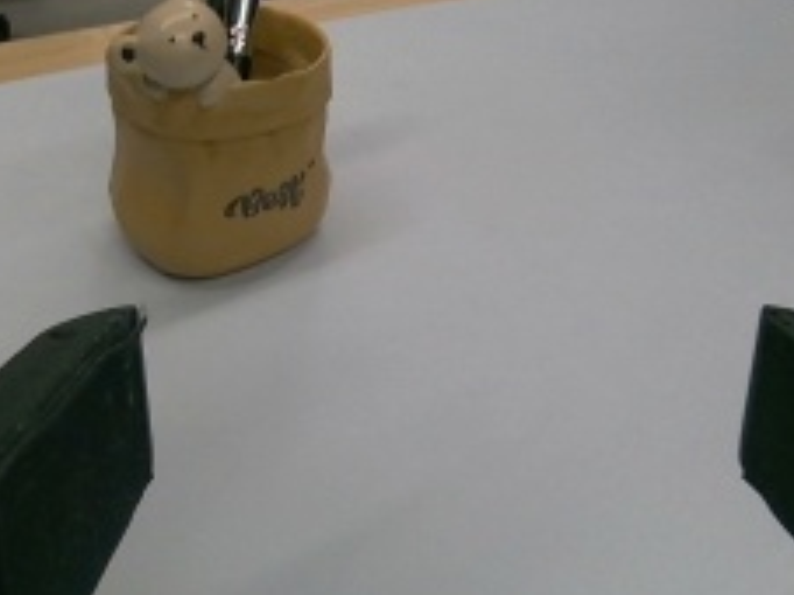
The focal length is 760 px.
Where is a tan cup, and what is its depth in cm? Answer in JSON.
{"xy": [222, 173], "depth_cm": 25.8}
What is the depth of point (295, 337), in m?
0.270
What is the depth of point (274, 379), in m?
0.255
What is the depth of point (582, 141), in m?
0.394
